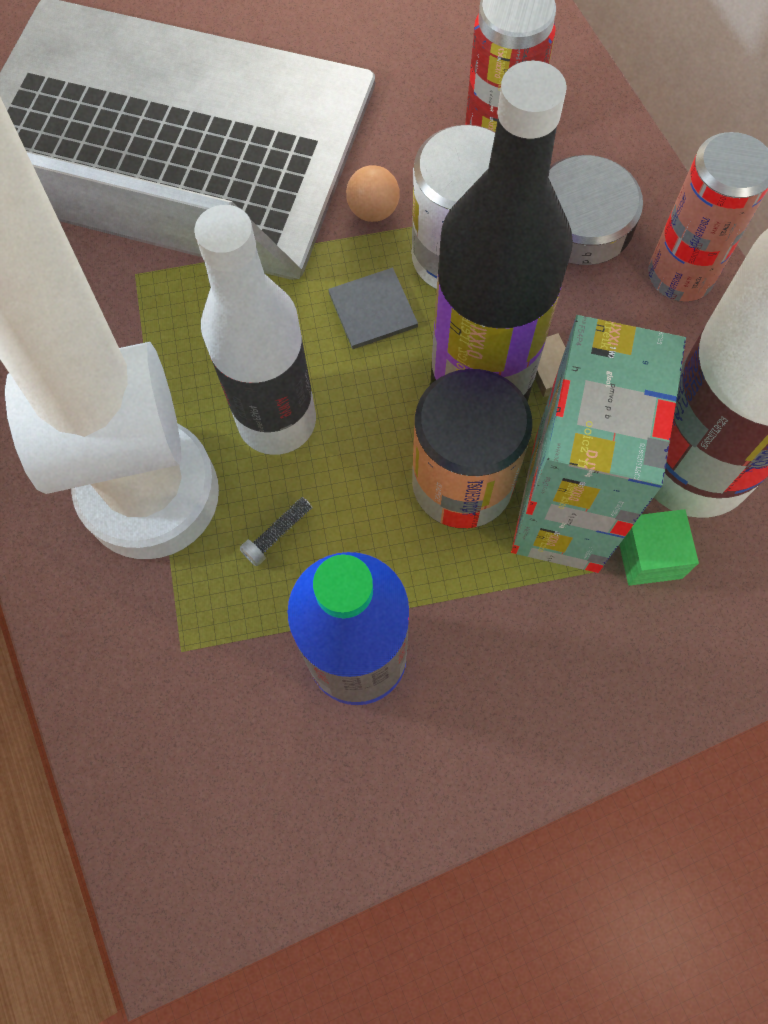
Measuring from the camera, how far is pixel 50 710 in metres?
0.64

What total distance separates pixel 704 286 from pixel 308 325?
1.003ft

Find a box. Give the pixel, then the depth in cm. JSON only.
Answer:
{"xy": [599, 443], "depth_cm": 51.2}

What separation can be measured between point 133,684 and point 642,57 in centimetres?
95.5

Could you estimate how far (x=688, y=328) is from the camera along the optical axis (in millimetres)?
733

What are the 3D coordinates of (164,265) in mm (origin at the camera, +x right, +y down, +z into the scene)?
(-177, -199, 759)

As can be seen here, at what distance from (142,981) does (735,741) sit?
2.949ft

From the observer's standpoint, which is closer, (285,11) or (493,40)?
(493,40)

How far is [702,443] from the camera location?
586 millimetres

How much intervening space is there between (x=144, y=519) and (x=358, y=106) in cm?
40.3

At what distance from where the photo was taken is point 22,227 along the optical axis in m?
0.41

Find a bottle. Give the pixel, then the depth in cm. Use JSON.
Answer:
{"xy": [351, 626], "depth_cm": 49.1}

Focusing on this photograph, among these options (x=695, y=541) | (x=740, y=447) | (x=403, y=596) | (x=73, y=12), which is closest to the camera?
(x=403, y=596)

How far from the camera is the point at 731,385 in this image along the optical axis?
523 millimetres

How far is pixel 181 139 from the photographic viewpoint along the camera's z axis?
0.78 metres

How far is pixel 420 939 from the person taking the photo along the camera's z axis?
3.823 ft

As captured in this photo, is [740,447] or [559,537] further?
[559,537]

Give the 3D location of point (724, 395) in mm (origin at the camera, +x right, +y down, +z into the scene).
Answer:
(193, -66, 534)

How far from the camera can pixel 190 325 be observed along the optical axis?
0.74m
